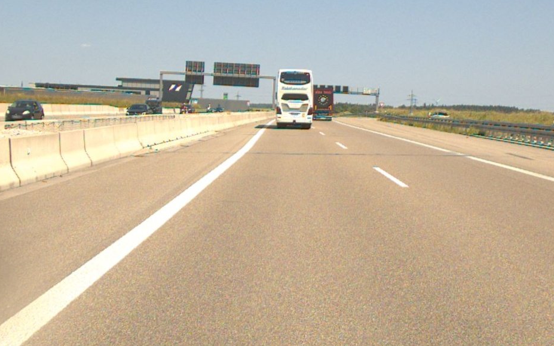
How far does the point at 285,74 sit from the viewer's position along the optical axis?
65.8m

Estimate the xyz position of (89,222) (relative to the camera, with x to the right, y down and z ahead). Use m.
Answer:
(-2.46, 0.62, 12.89)

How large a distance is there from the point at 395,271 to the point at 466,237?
8.99ft

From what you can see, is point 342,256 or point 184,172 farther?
point 184,172

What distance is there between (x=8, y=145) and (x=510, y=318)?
41.0 feet

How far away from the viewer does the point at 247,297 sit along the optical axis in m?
7.99

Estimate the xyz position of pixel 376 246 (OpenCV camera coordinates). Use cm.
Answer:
(112, 78, 1092)

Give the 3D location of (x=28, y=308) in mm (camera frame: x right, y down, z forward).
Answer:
(-1884, 974, 7504)

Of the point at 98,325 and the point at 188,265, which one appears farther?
the point at 188,265

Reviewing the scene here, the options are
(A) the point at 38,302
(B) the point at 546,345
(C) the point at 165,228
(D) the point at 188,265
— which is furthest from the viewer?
(C) the point at 165,228

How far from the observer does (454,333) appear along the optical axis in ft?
22.0

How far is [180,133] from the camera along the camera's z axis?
40.3 metres

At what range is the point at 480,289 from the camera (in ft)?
27.3

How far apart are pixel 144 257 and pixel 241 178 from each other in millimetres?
10781

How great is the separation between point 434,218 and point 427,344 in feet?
24.5

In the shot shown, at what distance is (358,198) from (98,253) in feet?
23.6

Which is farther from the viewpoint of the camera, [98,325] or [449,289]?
[449,289]

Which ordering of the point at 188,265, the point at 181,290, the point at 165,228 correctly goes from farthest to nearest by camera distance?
the point at 165,228 → the point at 188,265 → the point at 181,290

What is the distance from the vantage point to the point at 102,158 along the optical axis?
2478 cm

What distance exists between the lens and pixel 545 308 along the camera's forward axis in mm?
7577

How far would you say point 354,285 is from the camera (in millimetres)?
8555

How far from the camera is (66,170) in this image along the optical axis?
21145 mm

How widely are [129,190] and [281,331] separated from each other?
11359 mm
